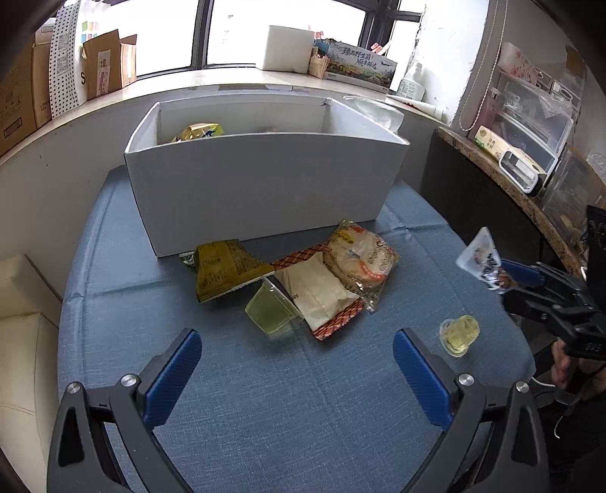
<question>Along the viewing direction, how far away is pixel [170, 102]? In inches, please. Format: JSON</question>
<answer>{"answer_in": 10}</answer>
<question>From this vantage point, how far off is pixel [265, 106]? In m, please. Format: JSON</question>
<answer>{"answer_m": 0.31}</answer>
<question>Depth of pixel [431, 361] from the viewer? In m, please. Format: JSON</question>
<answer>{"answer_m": 0.08}</answer>
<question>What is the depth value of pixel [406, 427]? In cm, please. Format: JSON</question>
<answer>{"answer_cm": 15}</answer>
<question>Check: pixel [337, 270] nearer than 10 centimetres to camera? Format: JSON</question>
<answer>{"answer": false}</answer>
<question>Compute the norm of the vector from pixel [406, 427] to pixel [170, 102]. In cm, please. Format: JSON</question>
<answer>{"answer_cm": 48}</answer>
